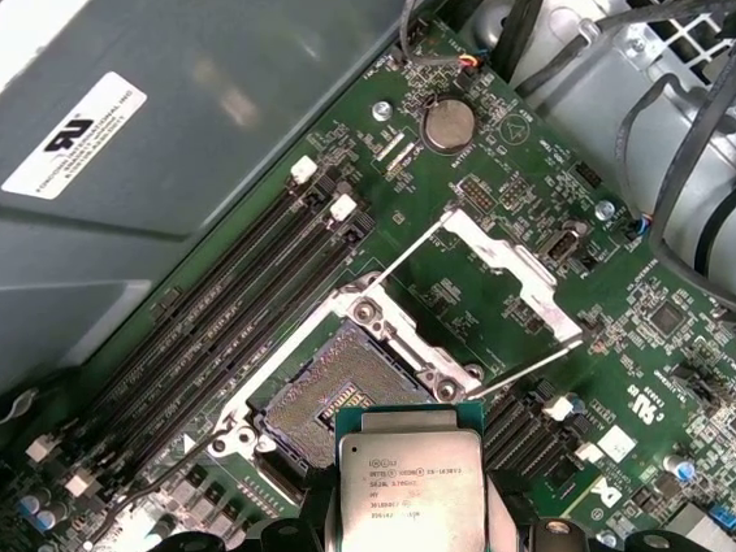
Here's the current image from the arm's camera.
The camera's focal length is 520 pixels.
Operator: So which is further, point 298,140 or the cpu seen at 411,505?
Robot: point 298,140
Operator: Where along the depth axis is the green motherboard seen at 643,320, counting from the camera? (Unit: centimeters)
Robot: 21.2
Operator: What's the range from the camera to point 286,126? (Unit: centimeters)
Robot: 19.7
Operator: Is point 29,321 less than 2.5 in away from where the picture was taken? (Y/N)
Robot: N
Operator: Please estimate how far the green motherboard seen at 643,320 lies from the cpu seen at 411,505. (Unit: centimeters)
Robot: 13.3
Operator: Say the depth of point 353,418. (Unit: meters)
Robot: 0.148
